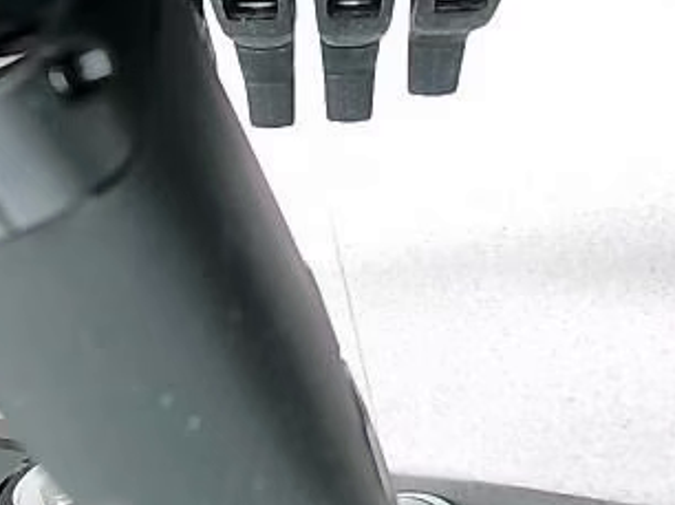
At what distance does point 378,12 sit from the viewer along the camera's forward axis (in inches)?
5.00

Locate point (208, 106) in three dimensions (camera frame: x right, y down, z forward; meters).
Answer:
(-0.014, -0.015, 0.068)

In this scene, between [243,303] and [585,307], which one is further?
[585,307]

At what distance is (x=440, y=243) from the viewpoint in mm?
672

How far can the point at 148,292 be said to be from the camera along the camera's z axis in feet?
0.209

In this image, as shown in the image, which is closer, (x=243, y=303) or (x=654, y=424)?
(x=243, y=303)

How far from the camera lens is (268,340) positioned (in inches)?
3.05

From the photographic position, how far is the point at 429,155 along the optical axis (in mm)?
644

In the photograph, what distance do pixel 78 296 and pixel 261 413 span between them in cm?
2.8

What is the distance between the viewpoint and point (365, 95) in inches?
7.08

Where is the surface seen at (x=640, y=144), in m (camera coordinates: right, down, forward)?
(0.248, -0.091, 0.576)

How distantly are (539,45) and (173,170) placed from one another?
1.866ft

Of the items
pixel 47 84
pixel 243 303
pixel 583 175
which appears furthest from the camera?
pixel 583 175

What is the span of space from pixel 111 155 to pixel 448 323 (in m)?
0.660

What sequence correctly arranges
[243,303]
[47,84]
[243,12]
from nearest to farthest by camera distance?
[47,84] → [243,303] → [243,12]

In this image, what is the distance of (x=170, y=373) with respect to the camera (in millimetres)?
69

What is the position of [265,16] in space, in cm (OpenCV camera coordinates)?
(-1.4, -4.6, 12.6)

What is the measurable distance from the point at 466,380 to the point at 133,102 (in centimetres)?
69.0

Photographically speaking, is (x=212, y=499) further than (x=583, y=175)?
No

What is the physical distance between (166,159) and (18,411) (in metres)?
0.032

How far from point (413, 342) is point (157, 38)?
680 millimetres

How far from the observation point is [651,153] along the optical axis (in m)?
0.576

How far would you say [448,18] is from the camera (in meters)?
0.128
